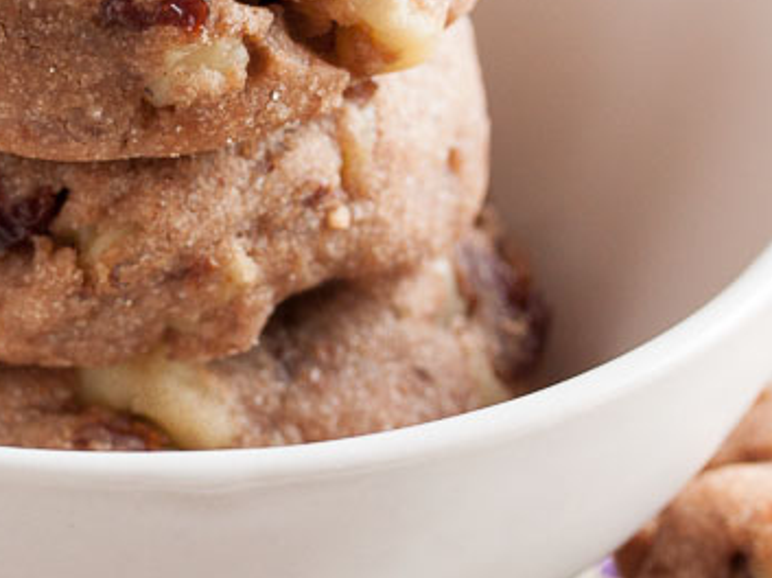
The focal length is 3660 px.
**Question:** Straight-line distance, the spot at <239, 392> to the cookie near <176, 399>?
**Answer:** Roughly 0.2 inches in a straight line.

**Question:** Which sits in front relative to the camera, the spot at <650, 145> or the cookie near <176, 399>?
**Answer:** That's the cookie near <176, 399>.

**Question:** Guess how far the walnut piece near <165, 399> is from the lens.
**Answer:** It's 11.2 inches away.

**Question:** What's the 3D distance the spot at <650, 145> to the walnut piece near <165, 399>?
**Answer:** Approximately 2.6 inches.

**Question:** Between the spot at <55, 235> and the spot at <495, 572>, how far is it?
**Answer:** Roughly 1.7 inches.

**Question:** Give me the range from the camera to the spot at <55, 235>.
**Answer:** I'd estimate 11.0 inches.

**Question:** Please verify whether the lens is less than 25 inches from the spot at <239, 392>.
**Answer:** Yes.

